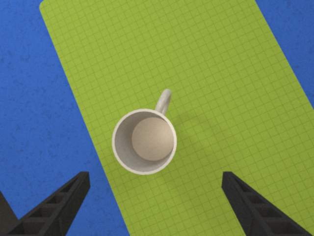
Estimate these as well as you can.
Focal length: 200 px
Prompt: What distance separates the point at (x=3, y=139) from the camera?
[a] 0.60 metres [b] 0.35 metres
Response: b

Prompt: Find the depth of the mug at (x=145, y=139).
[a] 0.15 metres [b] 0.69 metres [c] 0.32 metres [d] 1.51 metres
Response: c

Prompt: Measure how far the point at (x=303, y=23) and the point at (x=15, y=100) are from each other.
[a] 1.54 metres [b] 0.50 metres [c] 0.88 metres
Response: b

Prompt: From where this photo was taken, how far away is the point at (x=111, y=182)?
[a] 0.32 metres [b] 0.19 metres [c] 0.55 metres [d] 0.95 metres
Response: a

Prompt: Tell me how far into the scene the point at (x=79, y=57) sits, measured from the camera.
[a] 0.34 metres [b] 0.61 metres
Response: a

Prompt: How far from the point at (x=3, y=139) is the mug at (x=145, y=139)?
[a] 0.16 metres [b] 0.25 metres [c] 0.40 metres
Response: b

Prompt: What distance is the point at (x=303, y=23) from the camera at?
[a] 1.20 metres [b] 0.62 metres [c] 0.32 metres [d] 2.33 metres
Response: c

